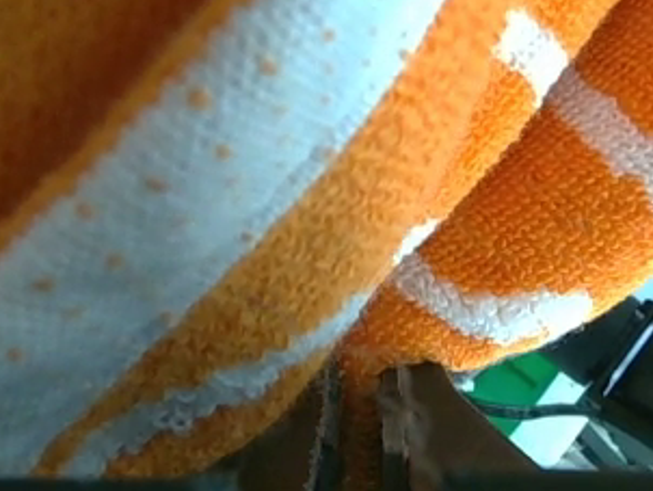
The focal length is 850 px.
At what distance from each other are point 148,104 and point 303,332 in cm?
3.3

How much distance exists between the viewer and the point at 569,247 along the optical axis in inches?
4.58

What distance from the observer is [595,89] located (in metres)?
0.11

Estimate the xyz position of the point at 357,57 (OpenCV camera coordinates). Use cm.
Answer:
(0.3, -1.8, 7.9)

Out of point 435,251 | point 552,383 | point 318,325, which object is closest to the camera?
point 318,325

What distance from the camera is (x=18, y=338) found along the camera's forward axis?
0.08 meters

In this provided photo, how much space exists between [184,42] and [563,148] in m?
0.06

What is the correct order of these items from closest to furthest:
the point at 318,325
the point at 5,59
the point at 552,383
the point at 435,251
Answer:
the point at 5,59 < the point at 318,325 < the point at 435,251 < the point at 552,383

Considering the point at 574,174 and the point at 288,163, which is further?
the point at 574,174

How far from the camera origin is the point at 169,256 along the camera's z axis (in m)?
0.08

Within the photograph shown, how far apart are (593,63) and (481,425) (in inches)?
2.12

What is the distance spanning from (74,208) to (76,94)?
11 mm

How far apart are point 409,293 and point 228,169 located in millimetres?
48

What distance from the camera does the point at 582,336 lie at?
1.561ft

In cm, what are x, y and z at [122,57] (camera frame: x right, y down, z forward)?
(-1.9, -1.7, 7.8)

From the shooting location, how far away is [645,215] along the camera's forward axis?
0.371 feet

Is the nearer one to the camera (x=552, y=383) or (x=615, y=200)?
(x=615, y=200)

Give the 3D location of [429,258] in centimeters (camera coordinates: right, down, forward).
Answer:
(1.5, 0.2, 12.0)

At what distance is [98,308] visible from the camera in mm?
84

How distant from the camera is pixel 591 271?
0.387 feet

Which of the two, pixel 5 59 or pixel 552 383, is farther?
pixel 552 383

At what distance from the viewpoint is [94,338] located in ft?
0.28
